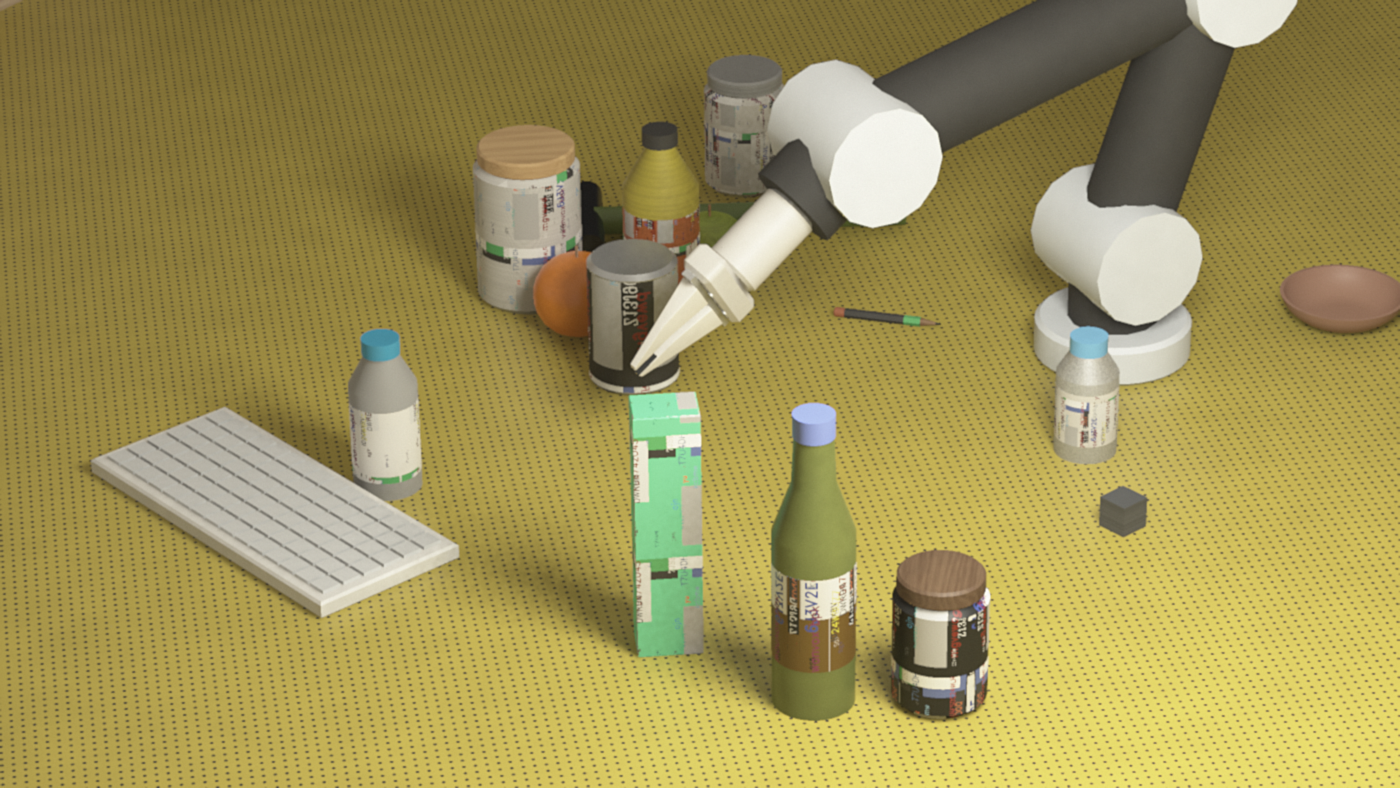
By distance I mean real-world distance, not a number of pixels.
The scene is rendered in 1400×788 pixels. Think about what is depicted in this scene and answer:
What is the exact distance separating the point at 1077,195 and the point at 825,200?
267mm

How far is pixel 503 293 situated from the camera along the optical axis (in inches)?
133.92

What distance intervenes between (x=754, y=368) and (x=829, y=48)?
67.0cm

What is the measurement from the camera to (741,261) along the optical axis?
122.77 inches

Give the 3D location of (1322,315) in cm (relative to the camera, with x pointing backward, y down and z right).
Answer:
(-338.3, -6.6, 52.3)

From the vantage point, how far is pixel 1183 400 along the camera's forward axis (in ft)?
10.701

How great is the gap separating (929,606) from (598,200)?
2.812 ft

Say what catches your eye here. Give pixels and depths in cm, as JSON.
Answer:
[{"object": "can", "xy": [628, 313], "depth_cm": 324.0}, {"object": "bottle", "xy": [1086, 399], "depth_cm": 314.3}]

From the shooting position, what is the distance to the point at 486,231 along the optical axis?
3.386 m

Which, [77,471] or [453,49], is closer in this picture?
[77,471]

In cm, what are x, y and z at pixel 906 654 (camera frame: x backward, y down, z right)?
(-282.7, 18.3, 14.5)

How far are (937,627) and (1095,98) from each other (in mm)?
1102

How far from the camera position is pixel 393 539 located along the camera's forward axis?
119.90 inches

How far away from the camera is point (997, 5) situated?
3.996m

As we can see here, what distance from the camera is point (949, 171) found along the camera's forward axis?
3.654 m

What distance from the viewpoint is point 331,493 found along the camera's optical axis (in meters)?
3.113

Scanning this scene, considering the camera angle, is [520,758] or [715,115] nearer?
[520,758]

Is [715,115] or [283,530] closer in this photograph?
[283,530]
